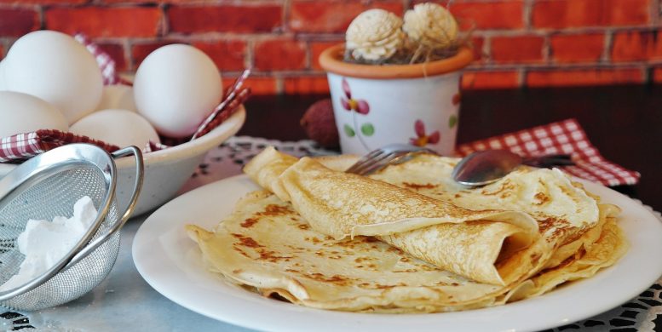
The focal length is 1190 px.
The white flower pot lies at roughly 725 mm from the camera.
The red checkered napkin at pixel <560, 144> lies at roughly 793 mm from the camera.
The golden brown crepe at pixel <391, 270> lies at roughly 560 mm from the camera.
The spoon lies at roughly 664 mm from the camera.
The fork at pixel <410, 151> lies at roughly 690 mm from the camera.
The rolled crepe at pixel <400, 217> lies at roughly 568 mm from the camera.
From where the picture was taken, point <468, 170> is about 652 mm away.
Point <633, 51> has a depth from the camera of 1034 mm.
